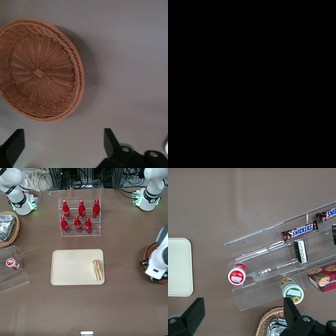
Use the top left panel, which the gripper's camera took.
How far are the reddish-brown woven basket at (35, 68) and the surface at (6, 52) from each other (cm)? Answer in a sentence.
A straight line from the reddish-brown woven basket at (35, 68) to the surface at (6, 52) would be 9.8 centimeters long.
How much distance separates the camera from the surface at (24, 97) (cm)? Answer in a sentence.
In this image, the depth of the surface at (24, 97) is roughly 45.3 centimeters.
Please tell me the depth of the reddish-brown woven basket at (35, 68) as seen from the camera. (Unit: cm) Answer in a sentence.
The reddish-brown woven basket at (35, 68) appears at a camera distance of 40.3 centimeters.
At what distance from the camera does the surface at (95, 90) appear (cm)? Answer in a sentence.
The surface at (95, 90) appears at a camera distance of 39.9 centimeters.
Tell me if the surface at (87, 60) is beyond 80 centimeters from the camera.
Nope
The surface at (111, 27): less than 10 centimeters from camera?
Nope
